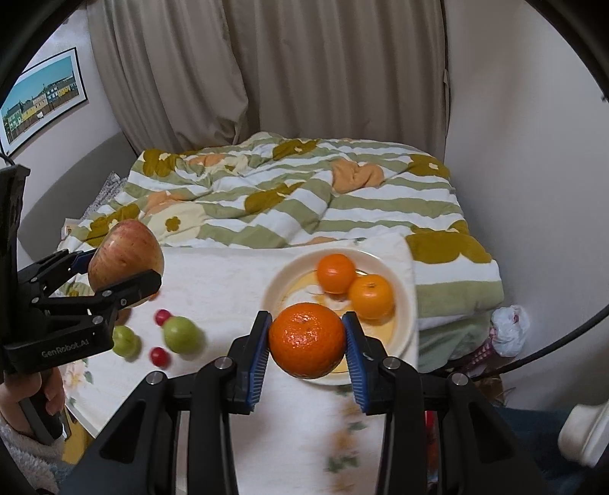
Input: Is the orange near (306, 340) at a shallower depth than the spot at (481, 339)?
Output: Yes.
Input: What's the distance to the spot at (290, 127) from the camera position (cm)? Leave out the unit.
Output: 127.8
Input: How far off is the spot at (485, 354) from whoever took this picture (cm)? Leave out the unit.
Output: 55.0
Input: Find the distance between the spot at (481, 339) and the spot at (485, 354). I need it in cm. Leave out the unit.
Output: 14.6
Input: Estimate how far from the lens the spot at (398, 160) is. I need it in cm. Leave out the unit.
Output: 88.8
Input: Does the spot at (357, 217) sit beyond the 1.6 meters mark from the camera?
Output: No.
